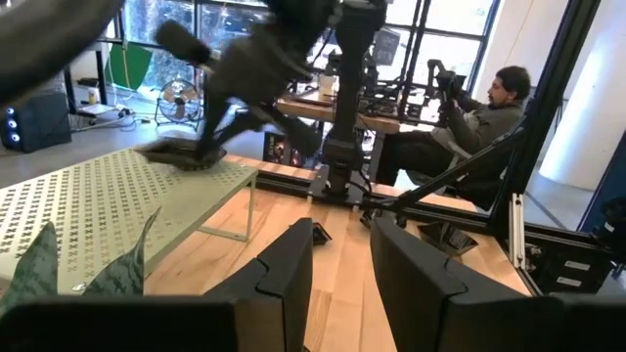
i need the depth for pixel column 330, row 309
Answer:
~42.8cm.
Would you say pixel column 47, row 250 is behind pixel column 596, row 151, depth-wise, from the camera's view?
Answer:
No.
Which of these two is further from the camera: pixel column 572, row 121, pixel column 262, row 205?
Answer:
Pixel column 572, row 121.
Please tell me the depth of pixel column 187, row 202 as seen from the camera.
Answer:
~37.1cm.
Is pixel column 398, row 218 more than 30cm from where the picture was taken?
Answer:
Yes.
Distance from pixel column 398, row 218 to pixel column 572, row 121?
Answer:
~396.4cm.
